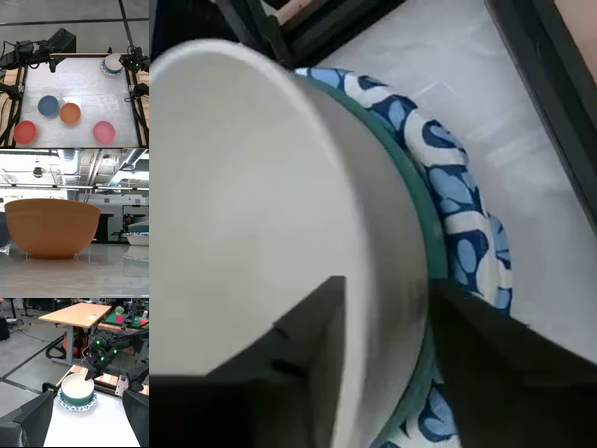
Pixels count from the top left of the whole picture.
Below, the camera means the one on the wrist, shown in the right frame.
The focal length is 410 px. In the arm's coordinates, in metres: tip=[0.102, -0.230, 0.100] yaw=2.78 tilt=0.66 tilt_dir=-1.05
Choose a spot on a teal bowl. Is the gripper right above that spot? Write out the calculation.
Teal bowl: at (435, 250)
Spot straight below the gripper: (391, 297)
Error right in the image: about 0.000 m
Error up in the image: about 0.012 m
Image right, in the arm's axes = (cos(yaw), sin(yaw)) = (cos(2.78), sin(2.78)) = (-0.935, 0.354)
Image up, in the arm's axes = (-sin(yaw), cos(yaw)) = (-0.354, -0.935)
Move = error right * image right + error up * image up = 0.000 * (-0.935, 0.354) + 0.012 * (-0.354, -0.935) = (-0.004, -0.011) m
Goal = tip + move = (0.102, -0.230) + (-0.004, -0.011) = (0.098, -0.241) m
Distance to move = sqrt((-0.004)^2 + (-0.011)^2) = 0.012 m
Lined up (within 0.02 m)? 0.012 < 0.02, so yes
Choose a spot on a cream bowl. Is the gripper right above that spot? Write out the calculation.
Cream bowl: at (245, 213)
Spot straight below the gripper: (391, 297)
Error right in the image: about -0.091 m
Error up in the image: about 0.028 m
Image right, in the arm's axes = (cos(yaw), sin(yaw)) = (cos(2.78), sin(2.78)) = (-0.935, 0.354)
Image up, in the arm's axes = (-sin(yaw), cos(yaw)) = (-0.354, -0.935)
Move = error right * image right + error up * image up = -0.091 * (-0.935, 0.354) + 0.028 * (-0.354, -0.935) = (0.075, -0.058) m
Goal = tip + move = (0.102, -0.230) + (0.075, -0.058) = (0.177, -0.288) m
Distance to move = sqrt(0.075^2 + (-0.058)^2) = 0.095 m
Lined up (within 0.02 m)? 0.095 >= 0.02, so no
